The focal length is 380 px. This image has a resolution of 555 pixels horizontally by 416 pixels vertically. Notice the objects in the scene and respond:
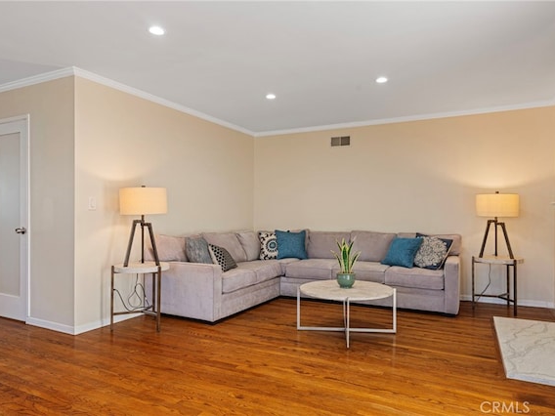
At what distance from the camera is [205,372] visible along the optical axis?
2.77 meters

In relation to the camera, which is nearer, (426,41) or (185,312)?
(426,41)

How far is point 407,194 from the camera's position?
17.6 feet

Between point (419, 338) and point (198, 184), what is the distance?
11.1ft

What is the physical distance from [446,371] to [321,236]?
10.3 feet

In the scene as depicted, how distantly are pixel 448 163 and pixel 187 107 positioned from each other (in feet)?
11.7

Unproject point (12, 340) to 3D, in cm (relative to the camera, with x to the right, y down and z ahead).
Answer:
(-237, 118, 352)

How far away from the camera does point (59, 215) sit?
380cm

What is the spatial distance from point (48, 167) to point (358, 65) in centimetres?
315

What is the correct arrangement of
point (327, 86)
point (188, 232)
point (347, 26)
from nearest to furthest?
point (347, 26) < point (327, 86) < point (188, 232)

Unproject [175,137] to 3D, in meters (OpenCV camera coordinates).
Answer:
(-1.29, -0.90, 4.91)

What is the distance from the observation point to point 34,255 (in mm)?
3966

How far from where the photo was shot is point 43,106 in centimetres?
392

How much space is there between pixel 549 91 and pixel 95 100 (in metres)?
4.86

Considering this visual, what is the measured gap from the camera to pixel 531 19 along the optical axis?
102 inches

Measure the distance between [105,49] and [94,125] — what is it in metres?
0.91

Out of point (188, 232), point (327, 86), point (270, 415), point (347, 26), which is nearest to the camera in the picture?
point (270, 415)

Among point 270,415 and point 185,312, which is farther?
point 185,312

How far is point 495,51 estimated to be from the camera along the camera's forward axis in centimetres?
312

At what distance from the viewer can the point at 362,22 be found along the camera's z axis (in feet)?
8.83

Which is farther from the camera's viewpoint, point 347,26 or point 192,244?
point 192,244

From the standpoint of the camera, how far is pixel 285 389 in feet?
8.18

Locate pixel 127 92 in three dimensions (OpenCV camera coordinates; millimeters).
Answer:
(-1624, -1256, 4229)
